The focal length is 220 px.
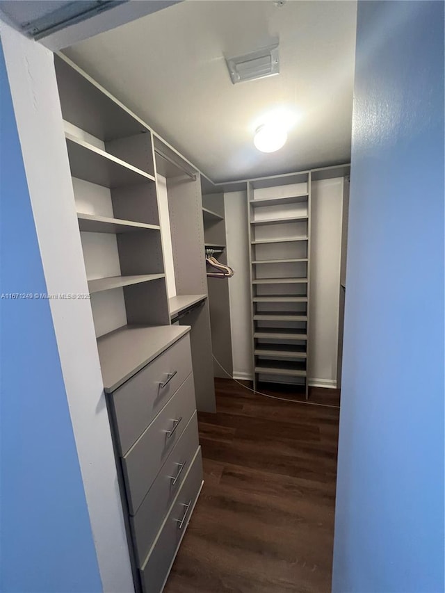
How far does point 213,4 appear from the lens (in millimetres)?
720

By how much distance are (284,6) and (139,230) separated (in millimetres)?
1101

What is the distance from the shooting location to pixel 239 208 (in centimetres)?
255

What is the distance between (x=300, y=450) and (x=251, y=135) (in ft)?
7.86

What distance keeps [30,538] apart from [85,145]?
150 cm

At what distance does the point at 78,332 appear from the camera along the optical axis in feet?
2.32

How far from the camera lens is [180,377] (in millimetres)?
1261

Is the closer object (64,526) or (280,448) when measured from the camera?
(64,526)

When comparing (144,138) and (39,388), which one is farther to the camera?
(144,138)

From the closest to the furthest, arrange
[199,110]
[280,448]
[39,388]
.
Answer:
[39,388] → [199,110] → [280,448]

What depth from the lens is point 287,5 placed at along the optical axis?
74 cm

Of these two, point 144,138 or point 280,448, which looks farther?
point 280,448

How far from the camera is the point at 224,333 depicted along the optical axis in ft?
9.20

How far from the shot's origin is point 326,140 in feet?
5.32

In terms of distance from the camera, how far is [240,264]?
2658 mm

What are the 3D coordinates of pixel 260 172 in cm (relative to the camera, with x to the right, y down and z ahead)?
(38, -123, 219)

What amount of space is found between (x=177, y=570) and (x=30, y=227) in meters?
1.68

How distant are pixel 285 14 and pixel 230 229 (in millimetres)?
1875

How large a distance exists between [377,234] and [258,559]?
164 cm

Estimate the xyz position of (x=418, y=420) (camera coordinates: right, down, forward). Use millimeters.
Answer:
(317, 201, 355)

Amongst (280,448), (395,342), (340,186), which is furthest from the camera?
(340,186)

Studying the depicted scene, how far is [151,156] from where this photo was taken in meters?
1.29

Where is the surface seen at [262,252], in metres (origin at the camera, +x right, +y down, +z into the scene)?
(0.46, -0.51, 2.54)
